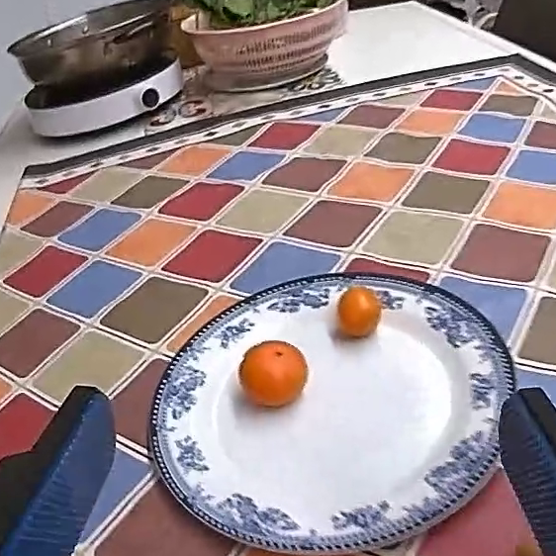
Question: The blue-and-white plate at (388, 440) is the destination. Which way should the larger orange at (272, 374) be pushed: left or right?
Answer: Right

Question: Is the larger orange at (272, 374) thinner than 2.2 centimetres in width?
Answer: No

